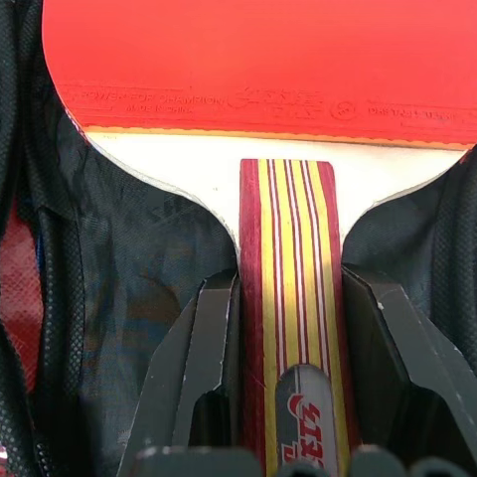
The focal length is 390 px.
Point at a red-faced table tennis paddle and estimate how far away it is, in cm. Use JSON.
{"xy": [293, 114], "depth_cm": 10.8}
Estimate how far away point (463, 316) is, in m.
0.111
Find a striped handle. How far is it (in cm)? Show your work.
Pixel: (299, 417)
Endpoints: (245, 319), (343, 317)
Size in the image = √((343 - 245)² + (319 - 317)²) = 98 px
Physical size ≈ 2.1 cm
Depth = focal length · physical size / size in the image = 390 · 2.1 / 98 = 8.4 cm
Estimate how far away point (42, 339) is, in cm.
10.3
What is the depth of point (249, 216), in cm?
9.4
